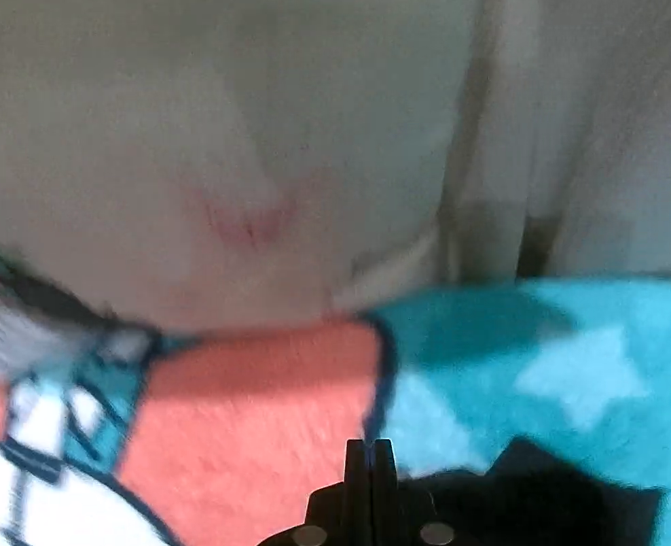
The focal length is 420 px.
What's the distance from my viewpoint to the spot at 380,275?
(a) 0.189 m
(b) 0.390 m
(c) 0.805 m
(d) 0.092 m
a
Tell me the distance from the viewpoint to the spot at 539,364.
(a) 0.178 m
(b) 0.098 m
a
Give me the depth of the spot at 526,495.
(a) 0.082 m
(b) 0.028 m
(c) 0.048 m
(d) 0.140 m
d
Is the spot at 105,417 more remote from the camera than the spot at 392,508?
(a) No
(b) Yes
b
